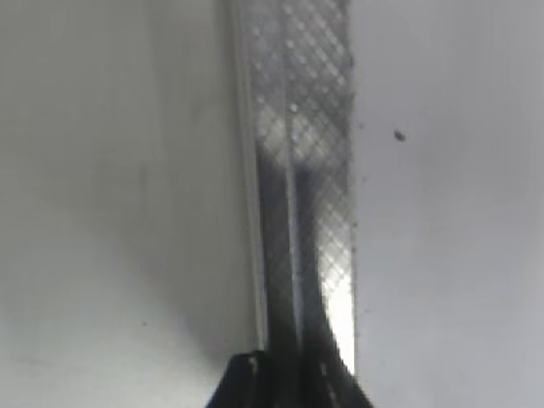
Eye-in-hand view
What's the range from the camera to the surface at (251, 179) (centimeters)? 10.6 cm
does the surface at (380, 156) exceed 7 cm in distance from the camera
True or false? true
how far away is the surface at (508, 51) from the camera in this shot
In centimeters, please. 10.6 cm
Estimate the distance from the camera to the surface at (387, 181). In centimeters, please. 10.9 cm
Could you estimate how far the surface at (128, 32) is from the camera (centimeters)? 9.9 cm
